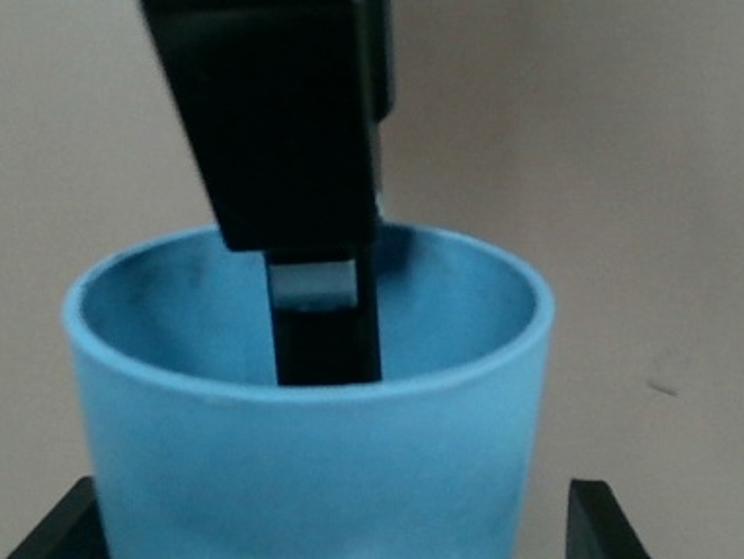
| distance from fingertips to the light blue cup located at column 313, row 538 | 56 millimeters |
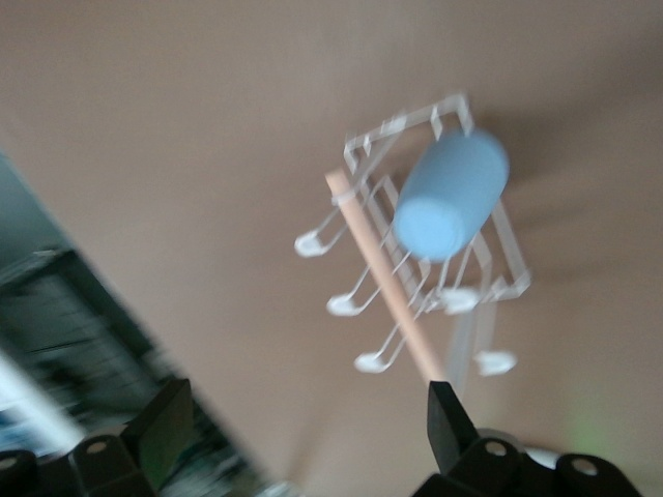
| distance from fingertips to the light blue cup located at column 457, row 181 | 190 millimeters |
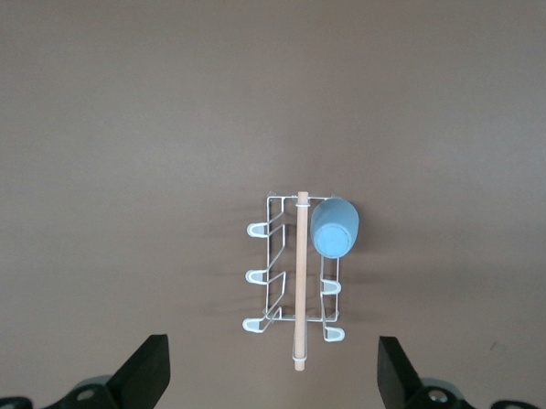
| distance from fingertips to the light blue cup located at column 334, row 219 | 349 millimeters |
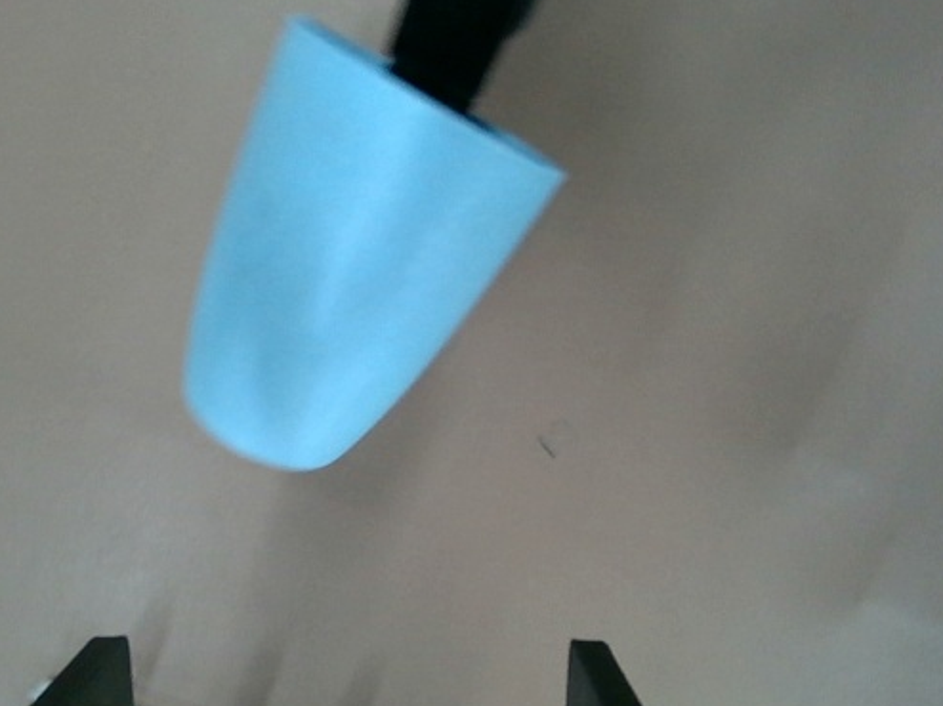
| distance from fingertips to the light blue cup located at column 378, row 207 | 113 millimeters |
